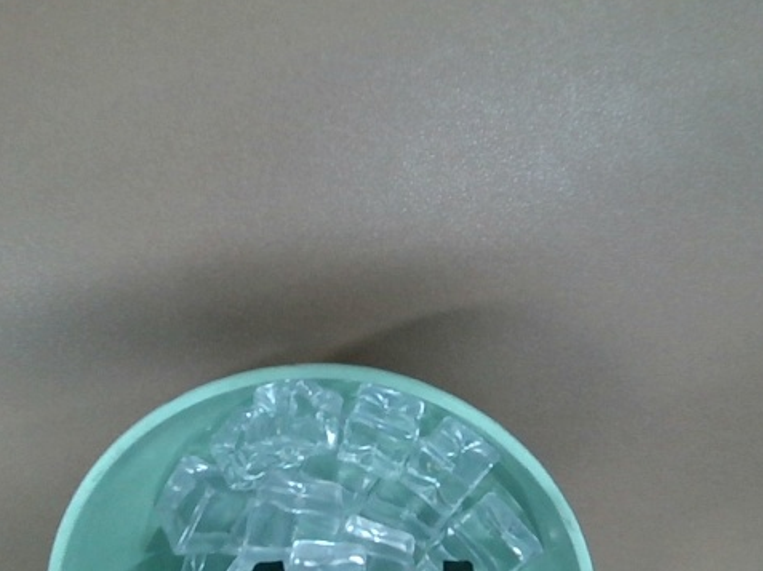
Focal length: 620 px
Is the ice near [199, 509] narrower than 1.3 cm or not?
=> no
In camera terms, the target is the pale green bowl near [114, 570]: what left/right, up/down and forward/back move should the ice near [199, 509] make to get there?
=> left 2.2 cm, down 1.6 cm, back 0.6 cm
